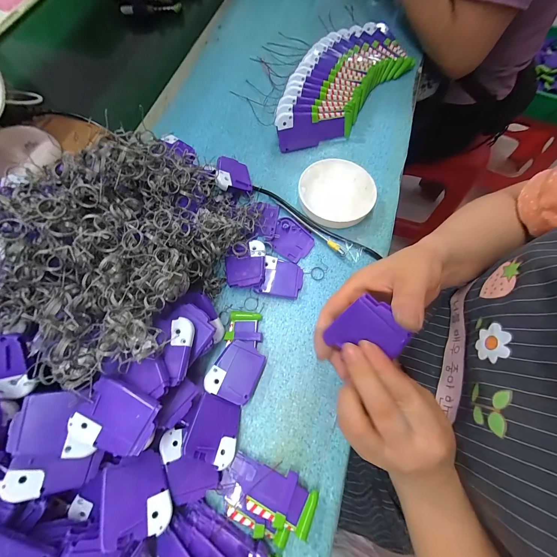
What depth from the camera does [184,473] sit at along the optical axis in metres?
0.247

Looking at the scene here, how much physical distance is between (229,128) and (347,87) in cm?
20.4

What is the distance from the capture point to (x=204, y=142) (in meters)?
0.430

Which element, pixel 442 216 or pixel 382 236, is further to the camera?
pixel 442 216

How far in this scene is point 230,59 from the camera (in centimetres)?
50.1

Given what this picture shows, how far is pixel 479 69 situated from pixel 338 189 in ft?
1.419

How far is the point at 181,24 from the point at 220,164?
489 millimetres

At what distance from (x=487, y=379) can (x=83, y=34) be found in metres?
1.098

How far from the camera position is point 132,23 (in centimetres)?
58.0

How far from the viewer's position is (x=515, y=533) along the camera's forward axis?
7.13 inches

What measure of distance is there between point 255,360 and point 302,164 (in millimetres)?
304

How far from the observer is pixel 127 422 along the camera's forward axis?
213 mm

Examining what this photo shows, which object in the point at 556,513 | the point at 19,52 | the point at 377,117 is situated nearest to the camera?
the point at 556,513

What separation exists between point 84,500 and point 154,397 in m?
0.118

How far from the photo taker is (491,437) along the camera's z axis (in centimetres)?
20.6

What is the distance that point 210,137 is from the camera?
432 mm

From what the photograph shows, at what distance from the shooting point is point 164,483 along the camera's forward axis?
0.237 meters

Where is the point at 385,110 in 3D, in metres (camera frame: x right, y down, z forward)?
(0.186, -0.294, 0.459)

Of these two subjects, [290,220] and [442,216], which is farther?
[442,216]

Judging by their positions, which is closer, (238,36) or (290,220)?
(290,220)

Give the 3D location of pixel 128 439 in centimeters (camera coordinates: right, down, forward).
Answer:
(-12.1, 13.0, 21.2)

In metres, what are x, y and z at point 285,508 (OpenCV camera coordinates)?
(0.006, 0.218, 0.249)

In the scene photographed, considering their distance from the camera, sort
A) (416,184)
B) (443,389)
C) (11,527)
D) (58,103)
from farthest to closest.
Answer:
(416,184), (58,103), (443,389), (11,527)
